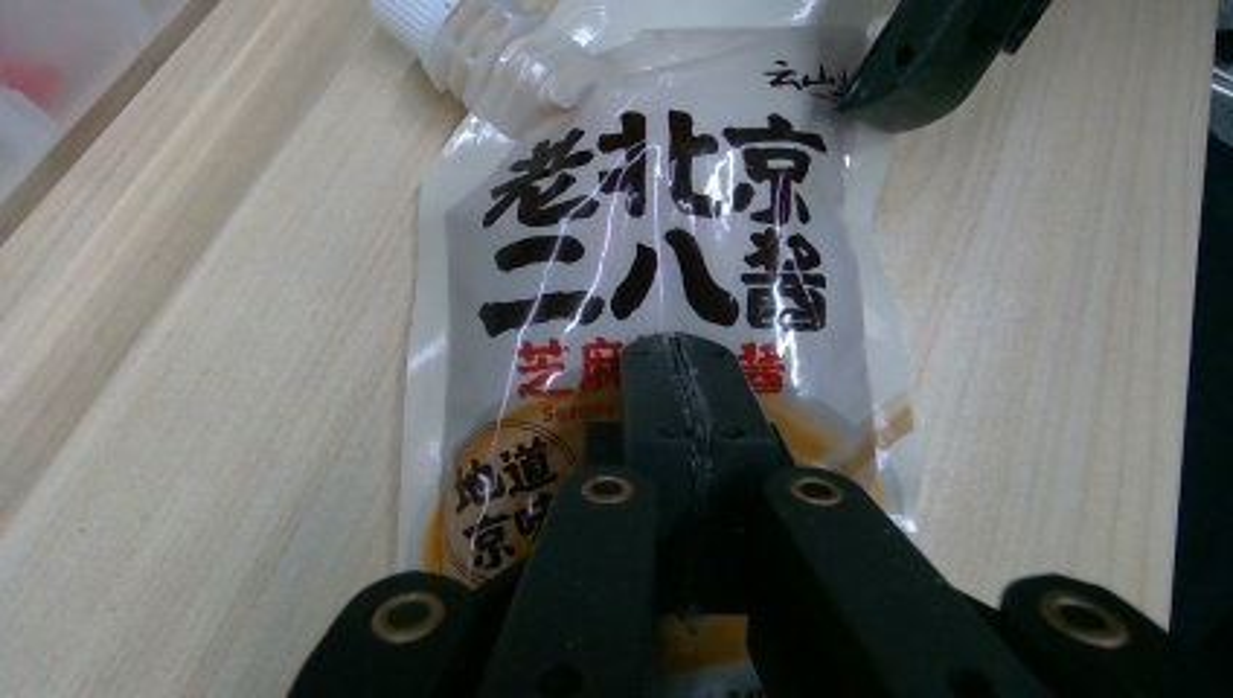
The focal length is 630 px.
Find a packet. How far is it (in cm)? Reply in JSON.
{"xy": [649, 196], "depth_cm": 10.1}
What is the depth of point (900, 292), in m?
0.127
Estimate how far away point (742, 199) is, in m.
0.102
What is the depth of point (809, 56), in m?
0.113
